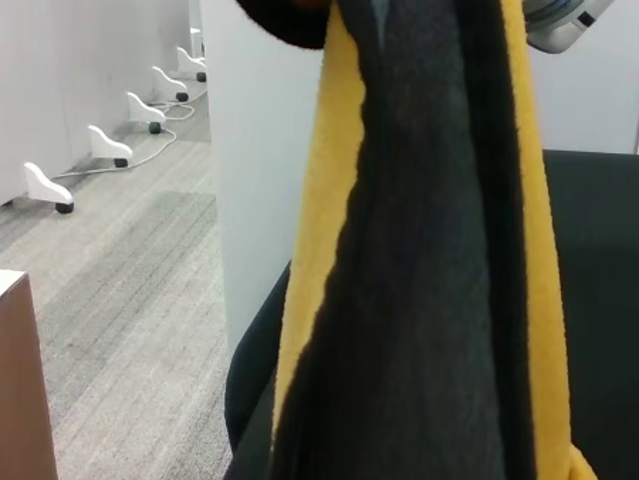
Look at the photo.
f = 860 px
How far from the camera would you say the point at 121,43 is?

3.2 metres

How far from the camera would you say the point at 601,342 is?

0.5 metres

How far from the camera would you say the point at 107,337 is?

2.0 metres

